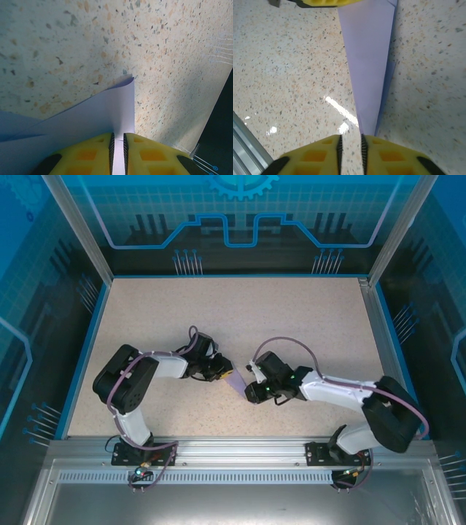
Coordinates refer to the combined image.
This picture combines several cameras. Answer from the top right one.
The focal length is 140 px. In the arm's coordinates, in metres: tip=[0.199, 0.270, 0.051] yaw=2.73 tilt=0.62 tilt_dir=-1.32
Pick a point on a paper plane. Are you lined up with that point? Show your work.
Paper plane: at (367, 54)
Where the gripper would land, going straight down: (370, 126)
Error right in the picture ≈ -0.001 m
Error up in the picture ≈ 0.066 m
Picture right, in the arm's axes = (cos(yaw), sin(yaw)) = (cos(2.73), sin(2.73)) = (-0.916, 0.400)
Picture up, in the arm's axes = (-sin(yaw), cos(yaw)) = (-0.400, -0.916)
Move = error right × picture right + error up × picture up = -0.001 × (-0.916, 0.400) + 0.066 × (-0.400, -0.916) = (-0.025, -0.061) m
New position = tip + move = (0.199, 0.270) + (-0.025, -0.061) = (0.174, 0.209) m
Length of the move = √((-0.025)² + (-0.061)²) = 0.066 m
Lined up (within 0.02 m)? 0.066 ≥ 0.02, so no
